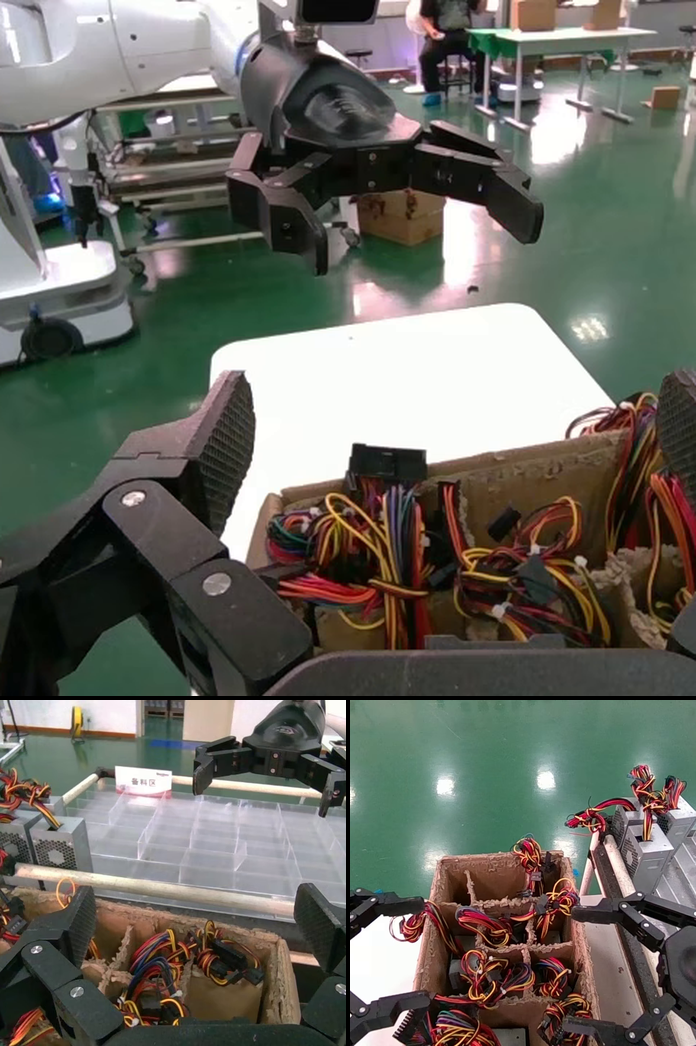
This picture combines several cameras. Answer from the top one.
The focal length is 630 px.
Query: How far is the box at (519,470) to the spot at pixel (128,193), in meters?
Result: 2.9 metres
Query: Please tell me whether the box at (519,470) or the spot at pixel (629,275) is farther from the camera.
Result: the spot at pixel (629,275)
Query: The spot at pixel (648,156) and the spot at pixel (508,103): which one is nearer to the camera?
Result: the spot at pixel (648,156)
